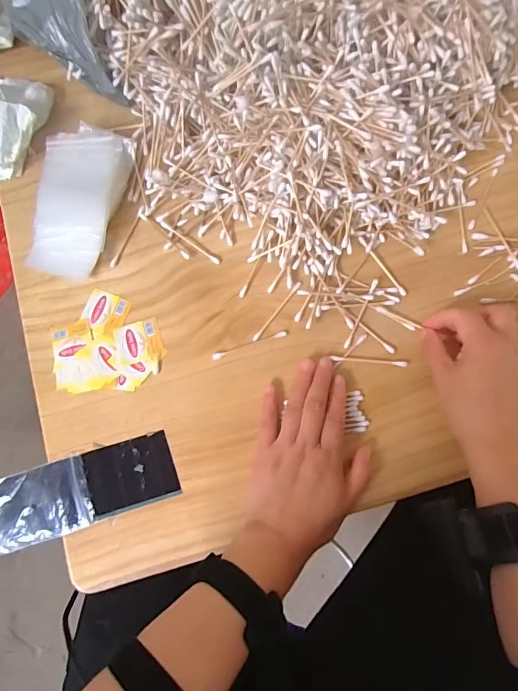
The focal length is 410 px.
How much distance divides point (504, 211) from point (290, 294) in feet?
0.747

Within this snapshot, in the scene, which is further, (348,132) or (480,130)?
(480,130)

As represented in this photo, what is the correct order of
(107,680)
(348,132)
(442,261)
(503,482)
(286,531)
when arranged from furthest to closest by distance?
1. (442,261)
2. (348,132)
3. (286,531)
4. (503,482)
5. (107,680)

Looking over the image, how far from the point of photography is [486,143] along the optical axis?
415mm

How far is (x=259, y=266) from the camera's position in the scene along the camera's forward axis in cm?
39.8

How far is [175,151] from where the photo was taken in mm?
416

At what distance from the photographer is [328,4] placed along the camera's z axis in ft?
1.126

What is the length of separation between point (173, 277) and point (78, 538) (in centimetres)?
25.5

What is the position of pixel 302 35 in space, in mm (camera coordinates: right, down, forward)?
(39, -277, 365)

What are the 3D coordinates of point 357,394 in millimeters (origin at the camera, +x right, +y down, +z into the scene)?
(91, 46, 375)

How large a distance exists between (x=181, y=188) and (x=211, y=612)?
14.40 inches

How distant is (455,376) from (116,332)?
1.007 ft

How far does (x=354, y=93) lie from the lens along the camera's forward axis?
358 mm

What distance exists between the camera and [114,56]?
1.290 ft

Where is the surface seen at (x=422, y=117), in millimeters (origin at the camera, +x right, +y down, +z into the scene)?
(146, -204, 364)

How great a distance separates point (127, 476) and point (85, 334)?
0.141m

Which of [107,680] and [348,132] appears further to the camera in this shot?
[348,132]

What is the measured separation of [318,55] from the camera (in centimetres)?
37.7

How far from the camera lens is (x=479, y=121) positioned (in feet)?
1.351

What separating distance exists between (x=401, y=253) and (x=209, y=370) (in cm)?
22.1

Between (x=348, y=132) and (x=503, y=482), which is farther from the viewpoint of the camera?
(x=348, y=132)

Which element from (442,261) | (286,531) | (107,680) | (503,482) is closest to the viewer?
(107,680)

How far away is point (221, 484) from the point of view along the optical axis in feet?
1.230
